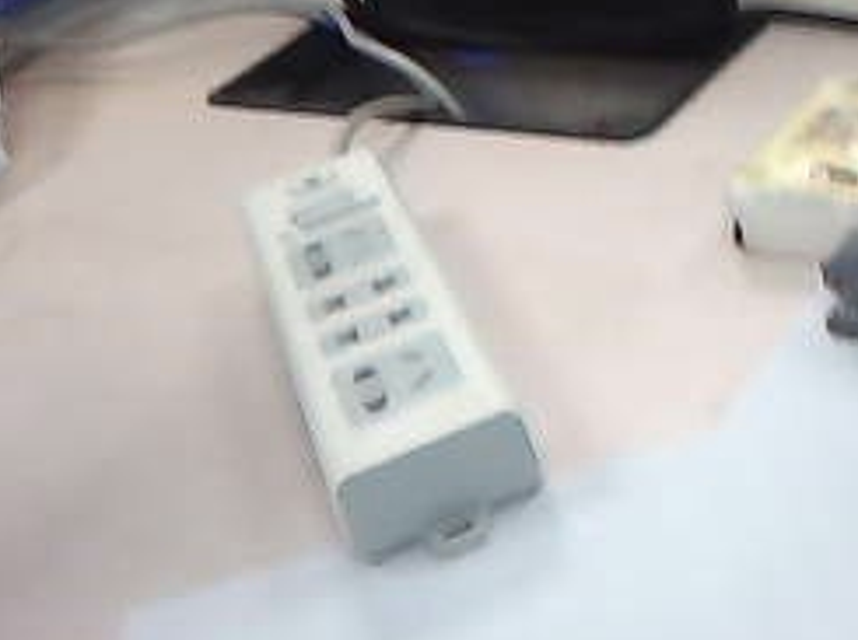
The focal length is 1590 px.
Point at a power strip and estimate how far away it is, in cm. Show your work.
Location: (421, 438)
Edge pixels: (294, 389), (468, 324)
Size in the image = sqrt((468 - 294)**2 + (389 - 324)**2) = 186 px
Physical size ~ 5.4 cm
Depth = focal length * physical size / size in the image = 1590 * 5.4 / 186 = 46.2 cm
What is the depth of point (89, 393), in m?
0.564
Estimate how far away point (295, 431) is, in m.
0.510
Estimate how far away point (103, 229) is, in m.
0.684
